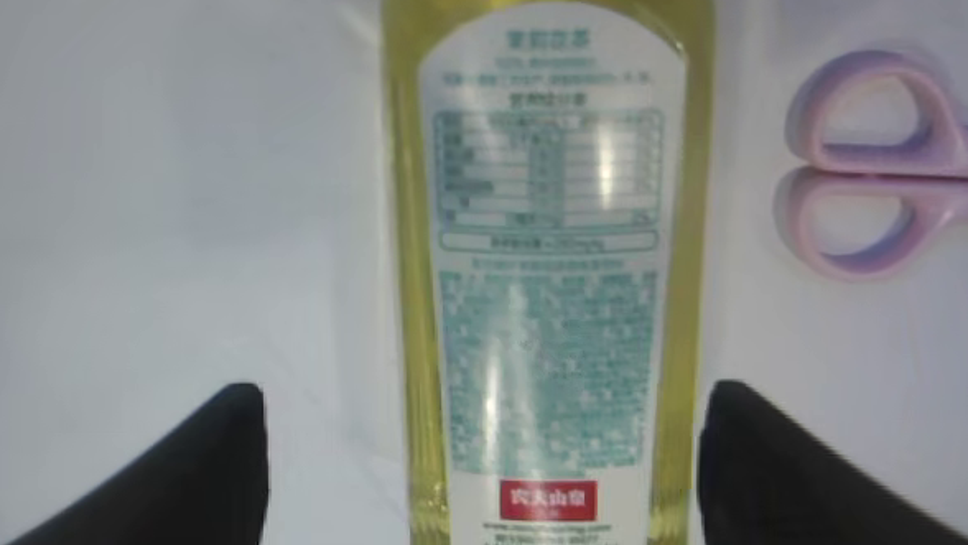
Looking through the wrist camera, the vertical separation between the gripper's forward line and the pink scissors is 0.019 m up.
